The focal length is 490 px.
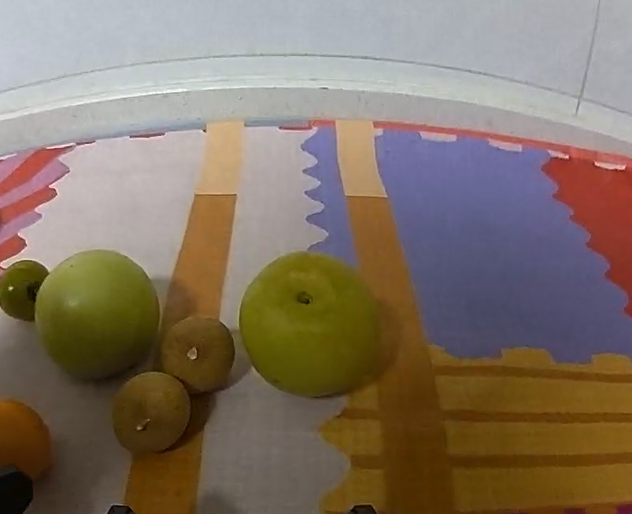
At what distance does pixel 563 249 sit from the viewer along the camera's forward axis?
268mm

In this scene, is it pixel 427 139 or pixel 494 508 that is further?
pixel 427 139

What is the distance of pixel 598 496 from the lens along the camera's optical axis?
0.476ft

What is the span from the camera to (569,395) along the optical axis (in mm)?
182

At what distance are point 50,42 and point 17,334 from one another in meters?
0.229

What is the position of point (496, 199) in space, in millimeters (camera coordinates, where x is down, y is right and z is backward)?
(-42, 116, -298)

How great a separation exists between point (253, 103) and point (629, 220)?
0.909 feet

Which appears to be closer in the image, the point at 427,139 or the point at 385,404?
the point at 385,404

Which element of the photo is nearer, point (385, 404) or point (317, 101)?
point (385, 404)

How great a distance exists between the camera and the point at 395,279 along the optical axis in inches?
9.10

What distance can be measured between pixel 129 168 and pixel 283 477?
0.237 metres

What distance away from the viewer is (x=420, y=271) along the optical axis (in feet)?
0.775

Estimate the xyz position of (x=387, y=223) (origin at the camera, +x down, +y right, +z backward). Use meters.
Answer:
(-0.019, 0.040, -0.268)

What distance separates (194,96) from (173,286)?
16.4cm

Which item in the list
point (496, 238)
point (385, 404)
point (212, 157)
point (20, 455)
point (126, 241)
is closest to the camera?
point (20, 455)

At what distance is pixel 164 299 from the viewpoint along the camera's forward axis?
21.1cm

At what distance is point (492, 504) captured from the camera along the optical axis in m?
0.142

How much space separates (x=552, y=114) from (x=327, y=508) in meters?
0.330

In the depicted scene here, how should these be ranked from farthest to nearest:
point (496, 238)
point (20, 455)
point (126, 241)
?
point (496, 238), point (126, 241), point (20, 455)

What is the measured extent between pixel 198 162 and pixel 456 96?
18.6 centimetres

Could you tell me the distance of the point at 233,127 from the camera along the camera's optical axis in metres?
0.330

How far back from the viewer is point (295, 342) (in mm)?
150

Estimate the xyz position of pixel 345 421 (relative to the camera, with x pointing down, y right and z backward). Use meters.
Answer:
(0.058, 0.011, -0.166)
